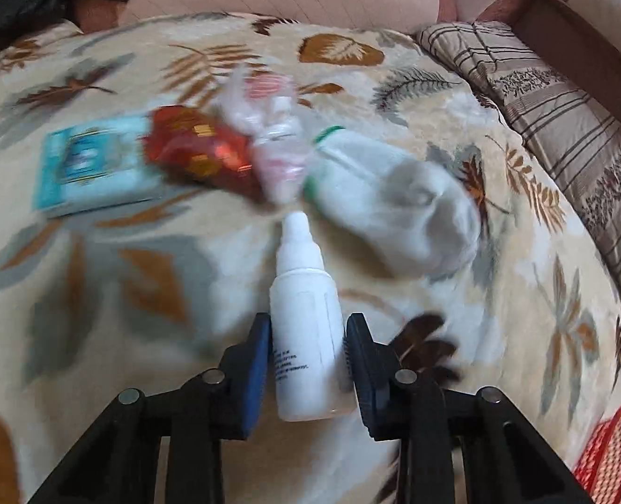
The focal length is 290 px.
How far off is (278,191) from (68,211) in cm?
11.7

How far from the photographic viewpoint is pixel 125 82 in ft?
0.577

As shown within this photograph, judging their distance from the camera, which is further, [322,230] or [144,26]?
[144,26]

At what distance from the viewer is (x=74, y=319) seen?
9.7 cm

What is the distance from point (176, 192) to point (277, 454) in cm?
14.1

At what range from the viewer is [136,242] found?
12.6cm

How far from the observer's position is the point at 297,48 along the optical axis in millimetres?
275

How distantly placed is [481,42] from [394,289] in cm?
58.6

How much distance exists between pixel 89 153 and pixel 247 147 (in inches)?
3.59

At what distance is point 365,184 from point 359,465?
5.46 inches

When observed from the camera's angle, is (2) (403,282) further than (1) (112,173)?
Yes

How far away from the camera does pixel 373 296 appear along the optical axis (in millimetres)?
150

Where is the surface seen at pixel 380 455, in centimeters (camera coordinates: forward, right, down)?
(10.5, 3.2, 9.4)

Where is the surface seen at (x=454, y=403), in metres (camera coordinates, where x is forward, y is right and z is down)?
(0.069, 0.042, 0.045)

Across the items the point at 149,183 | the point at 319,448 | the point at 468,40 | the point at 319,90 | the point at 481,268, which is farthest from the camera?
the point at 468,40

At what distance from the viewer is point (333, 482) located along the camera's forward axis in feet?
0.311

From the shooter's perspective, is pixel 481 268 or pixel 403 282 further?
pixel 481 268

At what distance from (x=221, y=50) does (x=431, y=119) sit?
23.4 cm

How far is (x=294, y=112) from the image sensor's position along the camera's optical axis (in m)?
0.159

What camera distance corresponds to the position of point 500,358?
5.79 inches

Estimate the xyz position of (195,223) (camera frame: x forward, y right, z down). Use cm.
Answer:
(14.1, -6.0, -1.5)

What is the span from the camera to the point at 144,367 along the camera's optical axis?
10.1cm

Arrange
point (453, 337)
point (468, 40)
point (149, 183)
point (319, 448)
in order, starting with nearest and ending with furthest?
point (319, 448)
point (149, 183)
point (453, 337)
point (468, 40)
